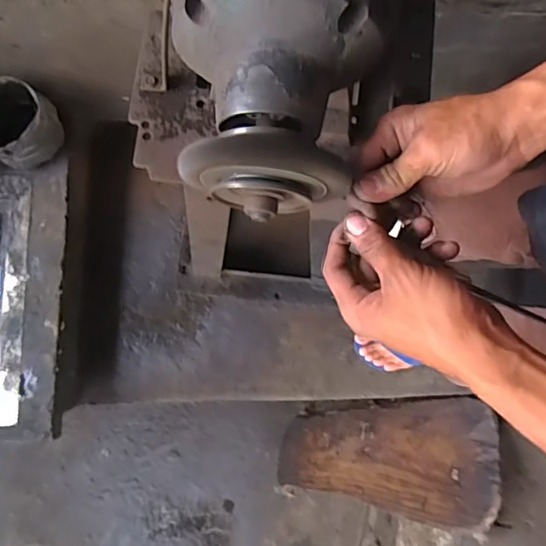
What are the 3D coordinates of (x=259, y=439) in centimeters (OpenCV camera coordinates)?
(-5.3, 61.9, 210.8)

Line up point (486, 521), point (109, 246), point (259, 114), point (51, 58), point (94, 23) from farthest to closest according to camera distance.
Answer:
point (109, 246) > point (486, 521) > point (51, 58) > point (94, 23) > point (259, 114)

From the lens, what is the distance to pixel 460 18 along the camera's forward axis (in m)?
0.94

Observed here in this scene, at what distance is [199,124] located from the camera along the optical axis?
54.8 cm

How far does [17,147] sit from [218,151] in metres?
0.89

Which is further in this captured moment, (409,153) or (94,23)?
(94,23)

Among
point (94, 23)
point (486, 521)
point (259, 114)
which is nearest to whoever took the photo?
point (259, 114)

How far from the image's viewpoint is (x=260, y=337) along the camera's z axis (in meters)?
1.30

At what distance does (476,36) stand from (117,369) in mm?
1043

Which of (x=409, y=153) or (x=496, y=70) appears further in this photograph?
(x=496, y=70)

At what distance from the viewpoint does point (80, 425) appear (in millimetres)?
2042

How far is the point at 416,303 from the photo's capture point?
1.183 feet

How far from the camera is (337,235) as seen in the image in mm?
426

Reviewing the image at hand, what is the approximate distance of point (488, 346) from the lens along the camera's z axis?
0.35 m

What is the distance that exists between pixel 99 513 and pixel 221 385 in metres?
1.14

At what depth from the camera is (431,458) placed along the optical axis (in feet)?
4.50

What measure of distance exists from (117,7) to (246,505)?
176.6 cm

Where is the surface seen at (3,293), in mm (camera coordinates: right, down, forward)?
(-601, 45, 1184)

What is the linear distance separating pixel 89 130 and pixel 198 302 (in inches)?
19.68

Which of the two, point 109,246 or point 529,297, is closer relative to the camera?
point 529,297

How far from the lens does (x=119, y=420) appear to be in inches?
81.45

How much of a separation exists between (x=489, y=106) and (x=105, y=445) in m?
2.02

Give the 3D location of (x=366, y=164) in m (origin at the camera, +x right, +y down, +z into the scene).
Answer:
(0.070, -0.082, 0.404)
